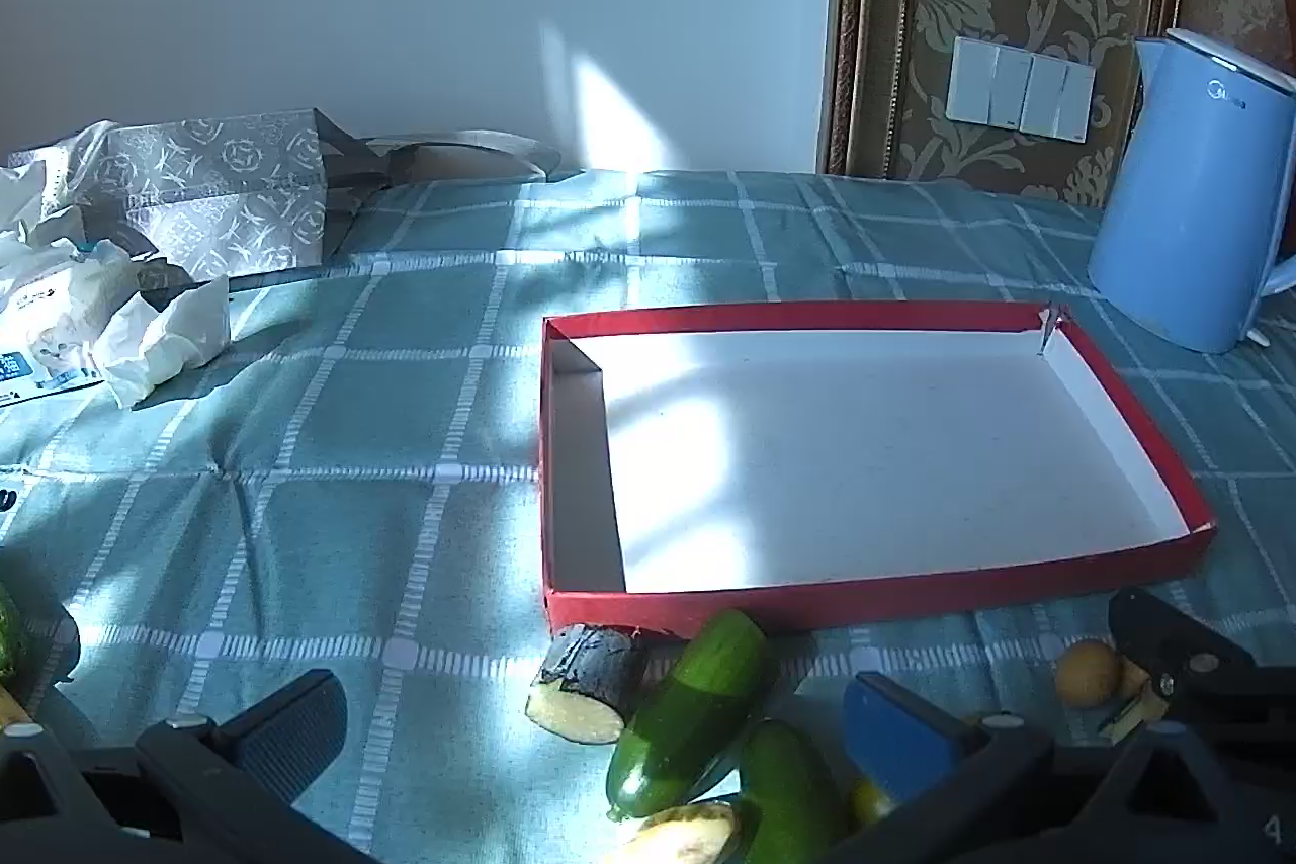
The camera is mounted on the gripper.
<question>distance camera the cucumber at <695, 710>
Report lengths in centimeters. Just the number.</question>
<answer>23.3</answer>
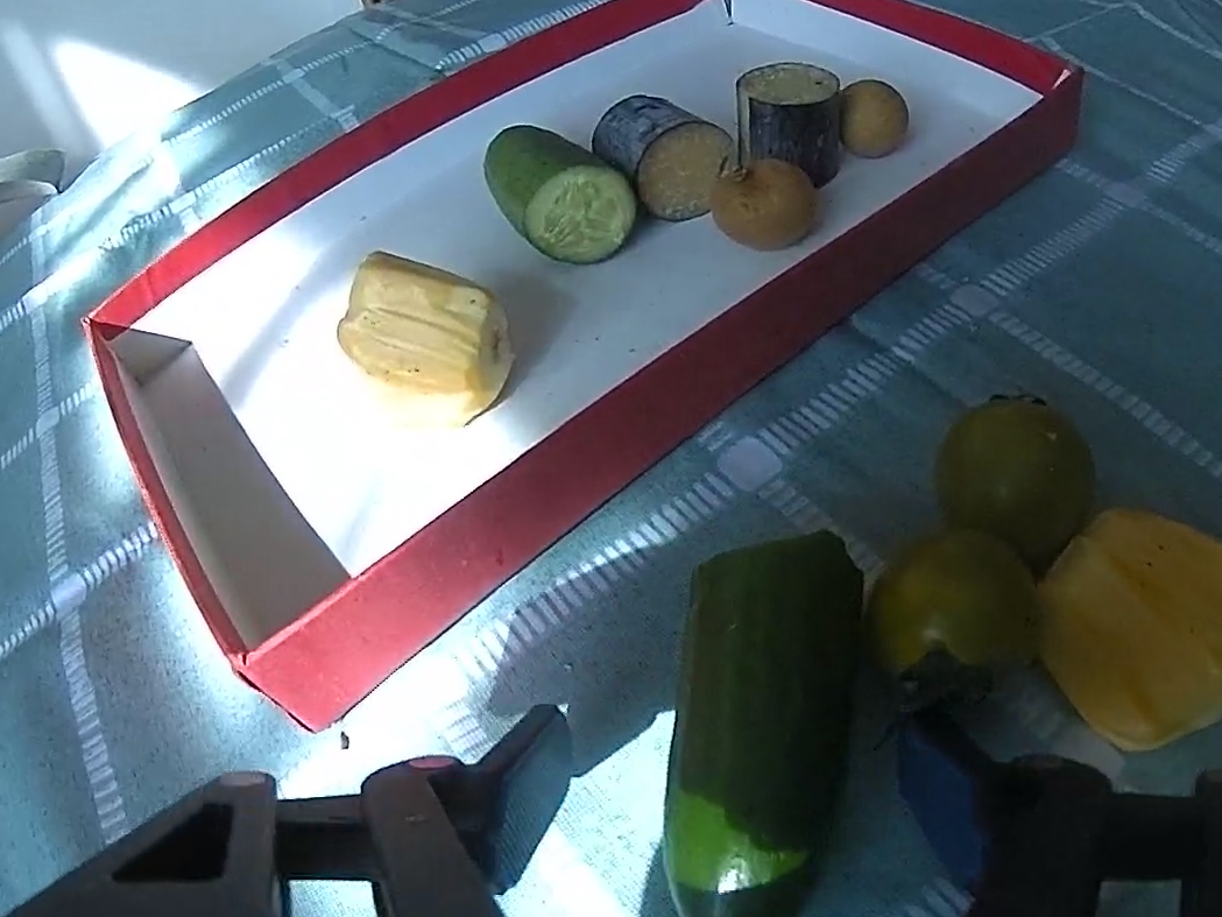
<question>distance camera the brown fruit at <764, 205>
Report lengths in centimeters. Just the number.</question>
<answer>23.8</answer>
